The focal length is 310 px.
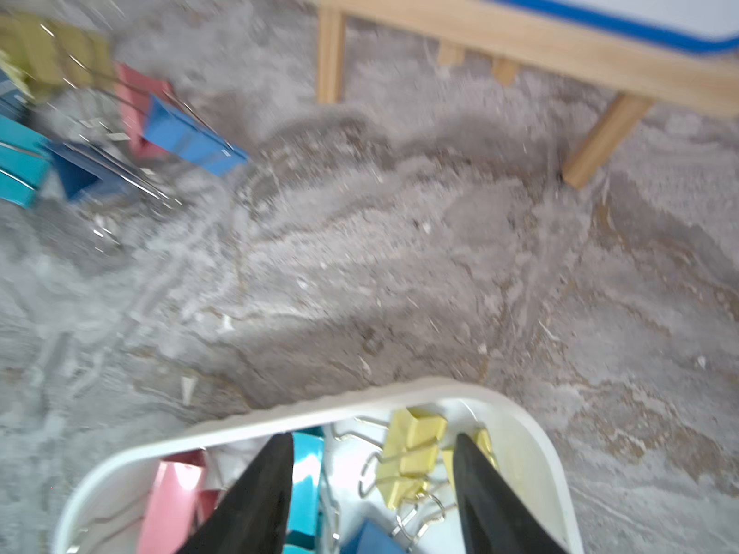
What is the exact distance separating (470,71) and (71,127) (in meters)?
0.307

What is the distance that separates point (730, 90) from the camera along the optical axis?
0.129 m

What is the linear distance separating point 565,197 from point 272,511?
9.46 inches

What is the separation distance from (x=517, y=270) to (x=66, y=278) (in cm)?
32.9

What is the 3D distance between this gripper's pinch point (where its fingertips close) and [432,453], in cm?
12.5

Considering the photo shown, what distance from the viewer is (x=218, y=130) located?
233 mm

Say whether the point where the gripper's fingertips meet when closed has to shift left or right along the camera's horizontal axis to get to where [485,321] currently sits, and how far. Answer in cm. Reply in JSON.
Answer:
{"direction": "right", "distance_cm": 7.9}

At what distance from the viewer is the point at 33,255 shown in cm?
23.5

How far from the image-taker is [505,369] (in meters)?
0.213

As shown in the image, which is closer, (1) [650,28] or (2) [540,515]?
(1) [650,28]

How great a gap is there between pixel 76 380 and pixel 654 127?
44.9 cm

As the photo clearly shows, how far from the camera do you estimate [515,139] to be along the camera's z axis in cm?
22.1

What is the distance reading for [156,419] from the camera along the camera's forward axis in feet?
0.727

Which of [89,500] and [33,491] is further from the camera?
[33,491]

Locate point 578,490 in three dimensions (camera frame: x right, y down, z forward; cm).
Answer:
(13.9, 13.2, 20.6)

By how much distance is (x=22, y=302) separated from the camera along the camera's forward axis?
233 mm

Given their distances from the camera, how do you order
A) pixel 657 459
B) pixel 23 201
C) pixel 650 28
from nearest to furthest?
pixel 650 28 → pixel 657 459 → pixel 23 201

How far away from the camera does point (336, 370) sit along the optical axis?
0.715ft

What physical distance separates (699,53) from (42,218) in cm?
40.9

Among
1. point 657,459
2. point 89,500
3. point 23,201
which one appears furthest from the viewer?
point 23,201

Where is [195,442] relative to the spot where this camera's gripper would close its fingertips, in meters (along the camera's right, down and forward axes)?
(-0.086, 0.025, 0.055)

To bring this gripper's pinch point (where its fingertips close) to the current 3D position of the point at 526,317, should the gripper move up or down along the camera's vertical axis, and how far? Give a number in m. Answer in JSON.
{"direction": "up", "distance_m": 0.024}

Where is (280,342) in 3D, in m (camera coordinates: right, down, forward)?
(-0.063, 0.043, 0.221)

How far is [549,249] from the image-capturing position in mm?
216

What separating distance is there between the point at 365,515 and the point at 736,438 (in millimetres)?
250

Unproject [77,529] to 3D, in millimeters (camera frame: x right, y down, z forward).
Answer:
(-144, 116, 156)

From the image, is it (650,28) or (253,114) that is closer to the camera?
(650,28)
